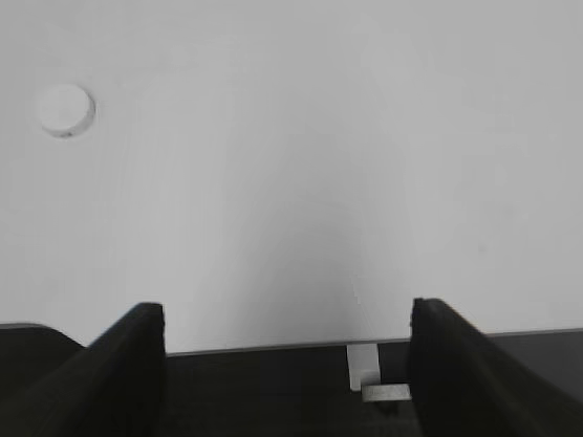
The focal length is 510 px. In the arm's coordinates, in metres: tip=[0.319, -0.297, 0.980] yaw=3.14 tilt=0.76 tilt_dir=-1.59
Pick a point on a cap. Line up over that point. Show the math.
Cap: at (66, 110)
Spot straight below the gripper: (273, 401)
Error right in the image ≈ -0.145 m
Error up in the image ≈ 0.183 m
Image right, in the arm's axes = (cos(yaw), sin(yaw)) = (cos(3.14), sin(3.14)) = (-1.000, 0.002)
Image up, in the arm's axes = (-sin(yaw), cos(yaw)) = (-0.002, -1.000)
Move = error right × image right + error up × image up = -0.145 × (-1.000, 0.002) + 0.183 × (-0.002, -1.000) = (0.145, -0.183) m
New position = tip + move = (0.319, -0.297) + (0.145, -0.183) = (0.464, -0.480) m
Length of the move = √(0.145² + (-0.183)²) = 0.233 m
Lined up before moving (within 0.02 m)? 0.233 ≥ 0.02, so no
